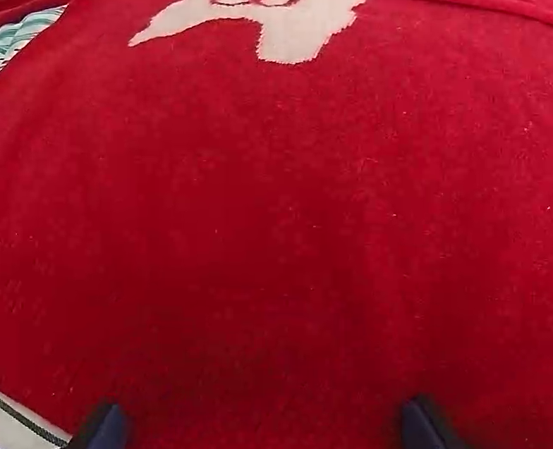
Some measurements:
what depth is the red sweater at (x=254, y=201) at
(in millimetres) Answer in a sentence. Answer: The camera sees the red sweater at (x=254, y=201) at a depth of 125 millimetres.
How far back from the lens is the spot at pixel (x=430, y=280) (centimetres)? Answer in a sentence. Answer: The estimated depth of the spot at pixel (x=430, y=280) from the camera is 10.6 centimetres.
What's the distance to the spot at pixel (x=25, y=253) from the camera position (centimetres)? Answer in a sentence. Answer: Measured from the camera, the spot at pixel (x=25, y=253) is 12.7 centimetres away.
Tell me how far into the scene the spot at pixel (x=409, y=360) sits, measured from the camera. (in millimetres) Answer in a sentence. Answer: The spot at pixel (x=409, y=360) sits 96 millimetres from the camera.
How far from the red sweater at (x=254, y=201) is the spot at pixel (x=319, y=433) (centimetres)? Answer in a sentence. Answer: A string stretched from the spot at pixel (x=319, y=433) to the red sweater at (x=254, y=201) would measure 6.6 centimetres.
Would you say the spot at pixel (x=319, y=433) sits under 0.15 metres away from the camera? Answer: yes
